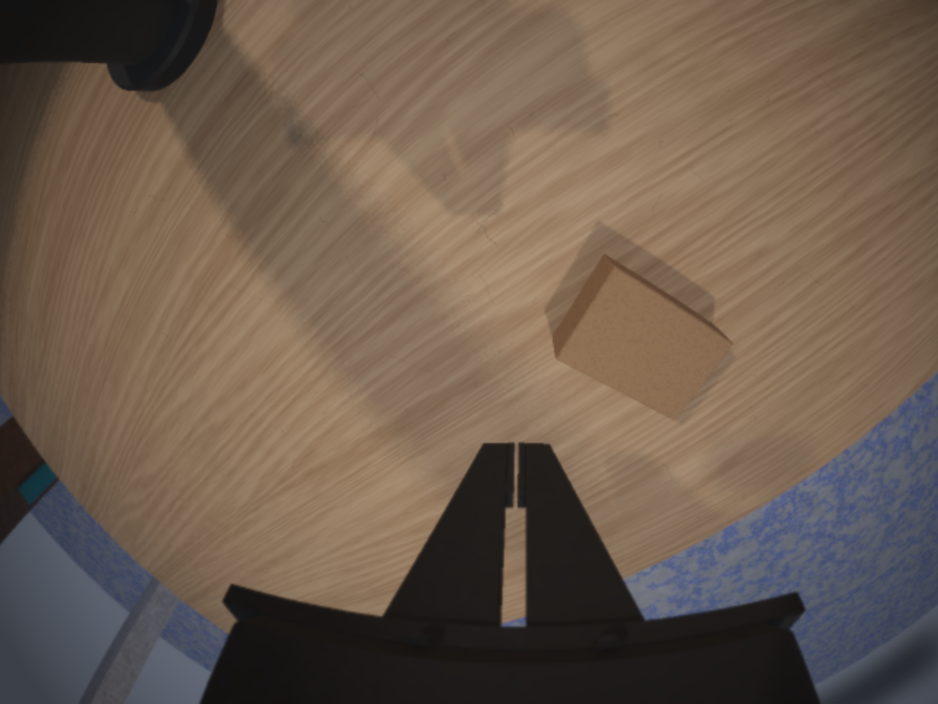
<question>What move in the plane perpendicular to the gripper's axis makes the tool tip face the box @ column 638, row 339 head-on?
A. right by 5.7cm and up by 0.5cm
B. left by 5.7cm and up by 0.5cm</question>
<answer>A</answer>
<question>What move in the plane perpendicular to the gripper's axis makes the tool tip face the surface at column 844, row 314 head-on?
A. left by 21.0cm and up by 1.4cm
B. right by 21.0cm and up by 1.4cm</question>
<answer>B</answer>
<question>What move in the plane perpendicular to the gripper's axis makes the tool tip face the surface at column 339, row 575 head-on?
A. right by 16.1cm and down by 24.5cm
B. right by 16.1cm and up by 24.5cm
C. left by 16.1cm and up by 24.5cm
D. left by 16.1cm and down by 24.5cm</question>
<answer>D</answer>
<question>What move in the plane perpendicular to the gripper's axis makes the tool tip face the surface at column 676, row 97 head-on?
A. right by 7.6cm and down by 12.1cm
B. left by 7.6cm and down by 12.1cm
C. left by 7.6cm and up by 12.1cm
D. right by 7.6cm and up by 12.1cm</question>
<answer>D</answer>
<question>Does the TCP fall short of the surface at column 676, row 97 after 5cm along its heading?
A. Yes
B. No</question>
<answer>A</answer>
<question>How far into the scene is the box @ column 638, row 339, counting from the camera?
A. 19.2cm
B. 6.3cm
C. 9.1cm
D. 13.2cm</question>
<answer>A</answer>
